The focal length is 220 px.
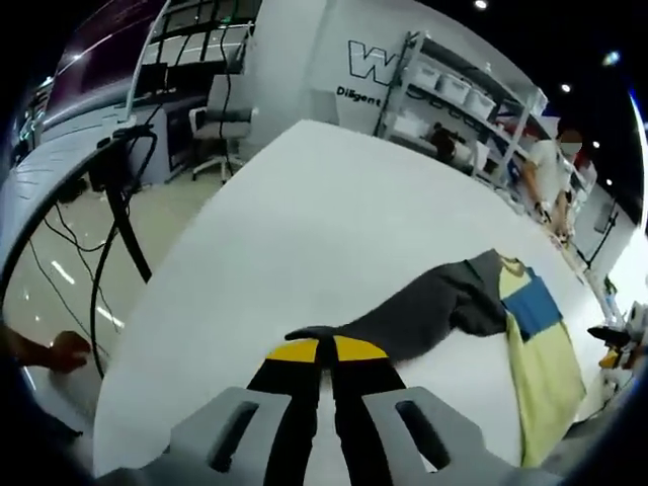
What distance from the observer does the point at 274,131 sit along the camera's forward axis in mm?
2104

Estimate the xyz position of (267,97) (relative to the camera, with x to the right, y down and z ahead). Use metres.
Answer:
(-0.643, -1.534, 1.832)

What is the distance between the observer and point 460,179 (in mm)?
802

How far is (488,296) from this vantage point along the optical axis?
24.5 cm

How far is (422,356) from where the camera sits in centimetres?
17.3

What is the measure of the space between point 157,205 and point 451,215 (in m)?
1.841

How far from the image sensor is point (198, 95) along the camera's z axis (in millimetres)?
1335

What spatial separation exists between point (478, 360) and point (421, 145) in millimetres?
2163

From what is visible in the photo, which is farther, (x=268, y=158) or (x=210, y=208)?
(x=268, y=158)

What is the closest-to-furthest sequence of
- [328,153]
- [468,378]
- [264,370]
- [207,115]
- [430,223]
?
1. [264,370]
2. [468,378]
3. [430,223]
4. [328,153]
5. [207,115]

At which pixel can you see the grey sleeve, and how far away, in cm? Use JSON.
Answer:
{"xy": [430, 304], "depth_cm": 21.6}

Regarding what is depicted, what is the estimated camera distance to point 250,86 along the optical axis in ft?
5.120

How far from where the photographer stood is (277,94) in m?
1.832

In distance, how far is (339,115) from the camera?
2.227m

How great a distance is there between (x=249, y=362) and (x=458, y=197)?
0.678 metres

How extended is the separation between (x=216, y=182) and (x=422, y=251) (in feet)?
6.018

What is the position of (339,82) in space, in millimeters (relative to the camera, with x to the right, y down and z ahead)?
(128, -1841, 1968)

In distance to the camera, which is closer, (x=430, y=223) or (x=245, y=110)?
(x=430, y=223)
